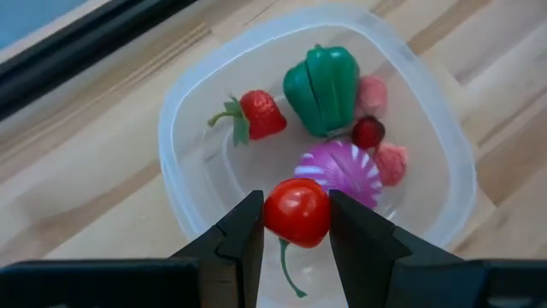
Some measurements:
**Question:** If the camera may only move in a straight line, which of the green pepper at x=324, y=85 or the small red round fruit at x=297, y=212 is the longer trip to bump?
(a) the small red round fruit (b) the green pepper
**Answer:** b

**Question:** Calling sorted(objects, key=lambda o: o.y) on pixel coordinates with y pointing down, which is first, the green pepper at x=324, y=85 or the small red round fruit at x=297, y=212?
(a) the green pepper (b) the small red round fruit
**Answer:** a

**Question:** If the two were slid sideways, each keeping its distance from the camera, until they overlapped in the picture, which of the strawberry at x=258, y=115 or the small red round fruit at x=297, y=212 would be partly hidden?
(a) the strawberry (b) the small red round fruit
**Answer:** a

